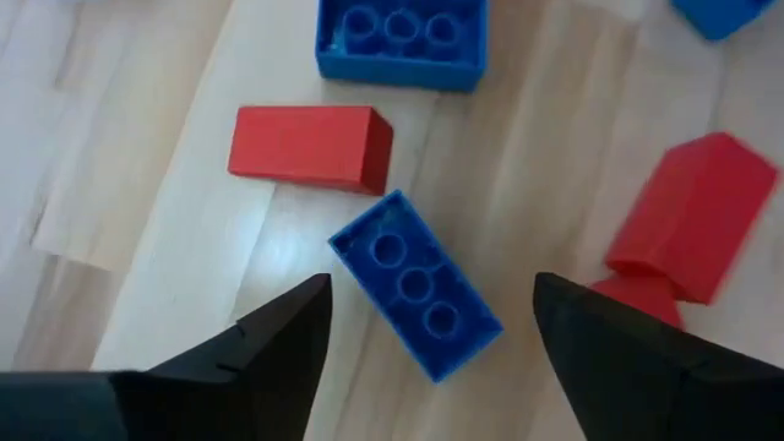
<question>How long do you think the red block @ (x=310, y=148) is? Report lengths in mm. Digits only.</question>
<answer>64</answer>
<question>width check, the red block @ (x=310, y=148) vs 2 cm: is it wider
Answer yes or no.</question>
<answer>yes</answer>
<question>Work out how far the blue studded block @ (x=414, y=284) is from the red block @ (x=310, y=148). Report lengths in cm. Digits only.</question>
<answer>6</answer>
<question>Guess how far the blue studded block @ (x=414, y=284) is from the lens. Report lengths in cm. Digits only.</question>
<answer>15</answer>
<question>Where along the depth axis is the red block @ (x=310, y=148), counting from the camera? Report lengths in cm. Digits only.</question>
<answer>15</answer>
